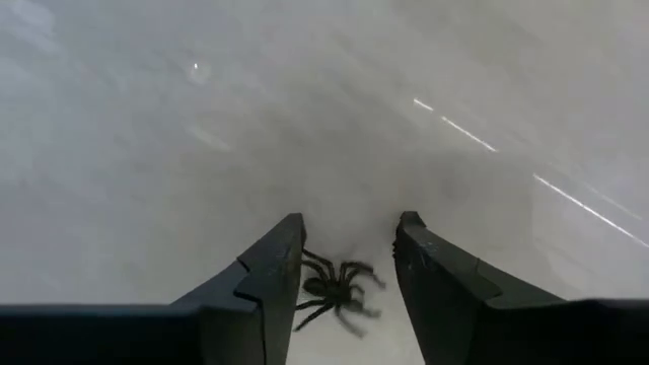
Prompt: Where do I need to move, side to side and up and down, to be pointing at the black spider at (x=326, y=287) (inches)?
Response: 0.4 inches left, 0.6 inches down

